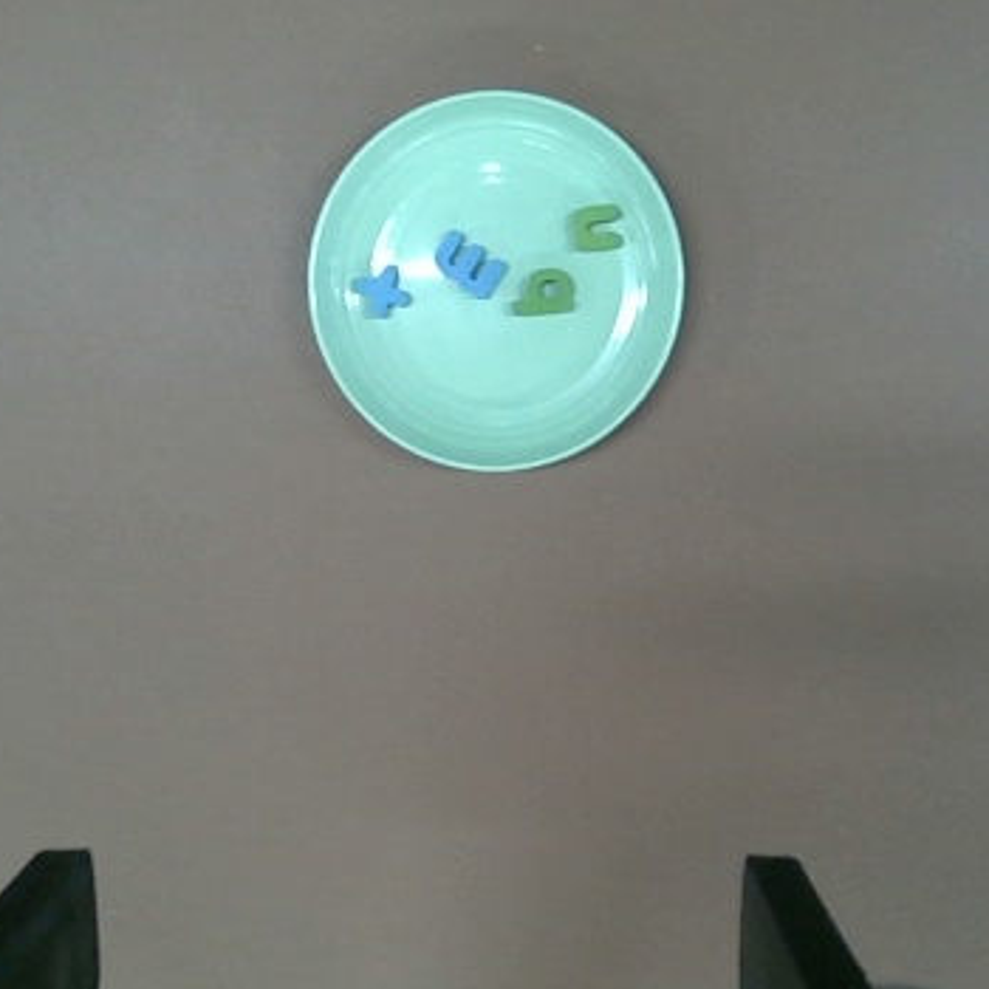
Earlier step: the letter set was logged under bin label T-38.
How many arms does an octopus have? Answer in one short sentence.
An octopus has eight arms.
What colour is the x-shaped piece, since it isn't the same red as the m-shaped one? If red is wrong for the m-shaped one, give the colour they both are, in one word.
Blue
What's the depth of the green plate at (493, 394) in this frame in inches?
24.1
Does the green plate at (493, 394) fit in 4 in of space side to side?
no
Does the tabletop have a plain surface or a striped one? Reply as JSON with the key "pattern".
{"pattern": "plain"}
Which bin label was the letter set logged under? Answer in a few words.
Bin label T-38
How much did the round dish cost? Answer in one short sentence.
I can't tell its price from the photo.
